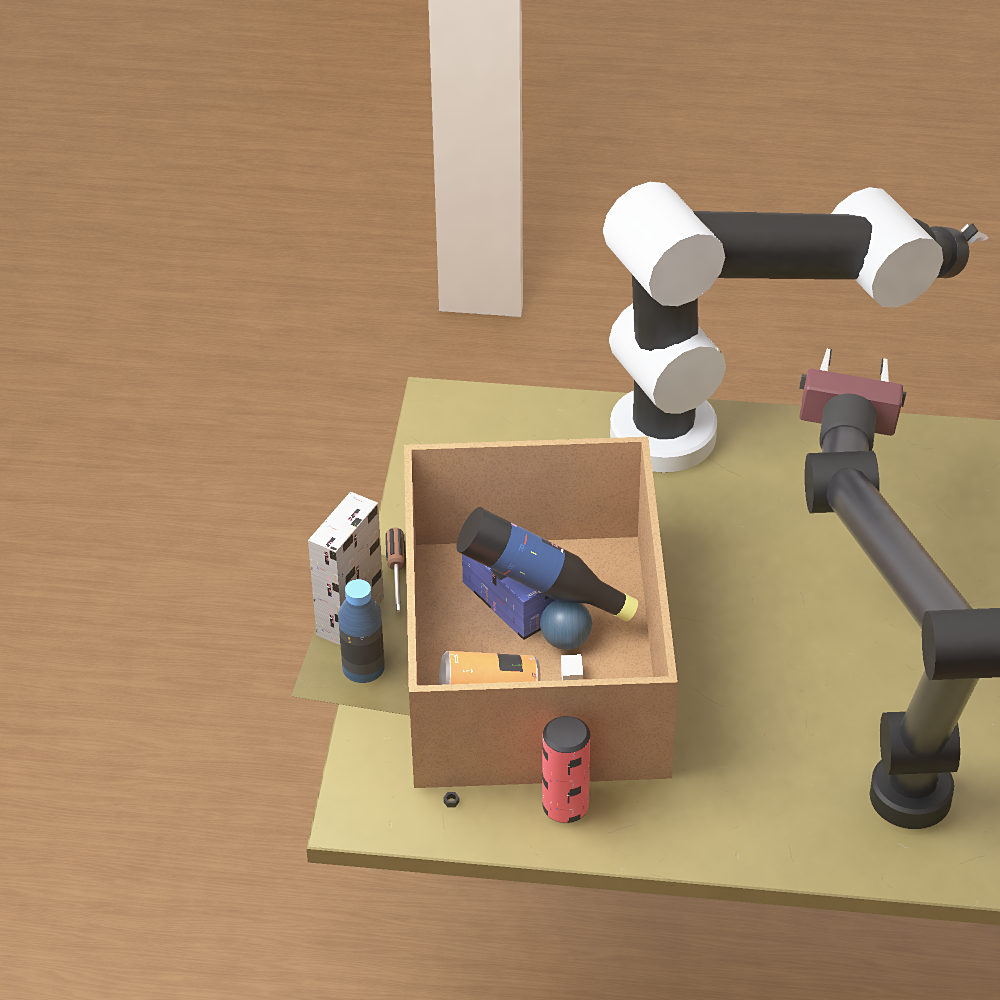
Along the viewing direction, how far away is the screwdriver seen at column 395, row 557?
(A) 16.7 feet (B) 6.5 feet (C) 26.8 feet (D) 10.5 feet
Answer: (D) 10.5 feet
Say the depth of the block seen at column 571, row 667.
(A) 22.0 feet (B) 48.2 feet (C) 4.6 feet (D) 10.0 feet
Answer: (D) 10.0 feet
nearer the camera? the spot at pixel column 748, row 943 or the spot at pixel column 451, row 507
(A) the spot at pixel column 451, row 507 (B) the spot at pixel column 748, row 943
Answer: (A) the spot at pixel column 451, row 507
dist the bottle seen at column 538, row 564 to the screwdriver seen at column 395, row 557?
(A) 0.8 feet (B) 3.9 feet (C) 1.8 feet (D) 0.4 feet
Answer: (A) 0.8 feet
Tell me how far into the scene the bottle seen at column 538, row 564 sits, measured from the camera.
(A) 5.1 feet (B) 9.9 feet
Answer: (B) 9.9 feet
Is the spot at pixel column 455, row 713 set back farther from the camera than the spot at pixel column 558, row 384?
(A) Yes (B) No
Answer: (B) No
